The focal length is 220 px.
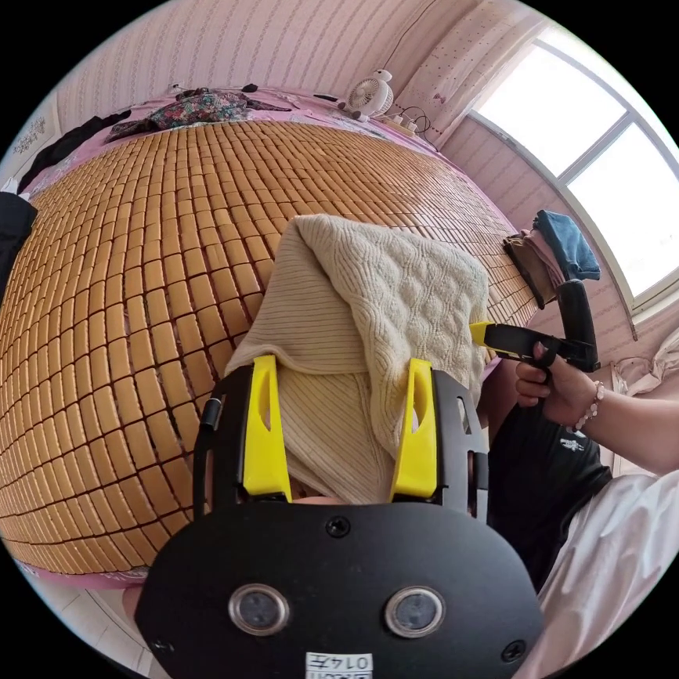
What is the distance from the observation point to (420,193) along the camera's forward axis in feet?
1.613

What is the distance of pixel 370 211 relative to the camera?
357mm

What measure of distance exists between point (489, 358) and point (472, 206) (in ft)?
2.238

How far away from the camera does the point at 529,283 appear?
52.2 cm

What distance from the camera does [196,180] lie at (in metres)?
0.263

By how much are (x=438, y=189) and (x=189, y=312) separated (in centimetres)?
77.0

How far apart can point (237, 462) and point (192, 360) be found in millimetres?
144

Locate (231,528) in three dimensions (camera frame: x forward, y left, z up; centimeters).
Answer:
(4.0, 2.9, -4.8)

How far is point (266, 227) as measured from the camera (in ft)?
0.855

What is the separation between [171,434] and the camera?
138 millimetres

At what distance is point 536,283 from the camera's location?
51.0 centimetres

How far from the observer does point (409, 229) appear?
375 millimetres

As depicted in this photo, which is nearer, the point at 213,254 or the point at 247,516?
the point at 247,516

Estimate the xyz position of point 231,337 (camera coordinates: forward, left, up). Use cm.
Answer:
(19.0, 10.0, 0.2)

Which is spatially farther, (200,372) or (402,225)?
(402,225)

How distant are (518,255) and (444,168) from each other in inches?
23.49

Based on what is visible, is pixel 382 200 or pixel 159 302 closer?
pixel 159 302

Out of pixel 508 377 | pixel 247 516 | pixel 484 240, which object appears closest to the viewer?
pixel 247 516

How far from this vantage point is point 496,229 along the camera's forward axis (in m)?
0.644

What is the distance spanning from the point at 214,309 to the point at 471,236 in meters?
0.606

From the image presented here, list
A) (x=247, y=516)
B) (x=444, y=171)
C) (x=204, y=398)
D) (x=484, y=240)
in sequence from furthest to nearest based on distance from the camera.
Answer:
(x=444, y=171), (x=484, y=240), (x=204, y=398), (x=247, y=516)

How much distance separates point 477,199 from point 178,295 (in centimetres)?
110.5

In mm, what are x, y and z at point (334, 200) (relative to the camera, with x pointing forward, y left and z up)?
(340, 10, 242)
